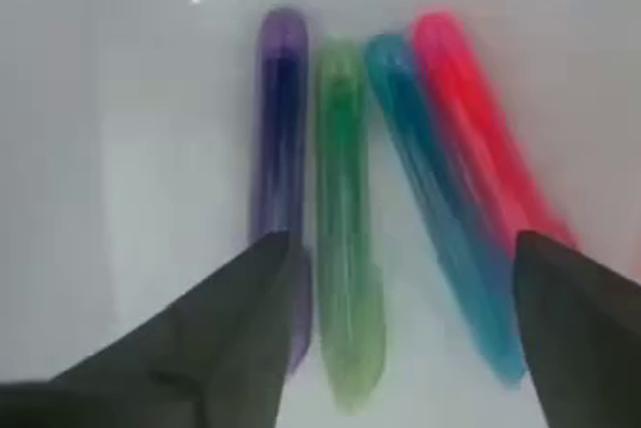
Side to side, the width of the markers at pixel (344, 205) is about 1.1 cm.
The camera sees the markers at pixel (344, 205) at a depth of 13.3 cm.
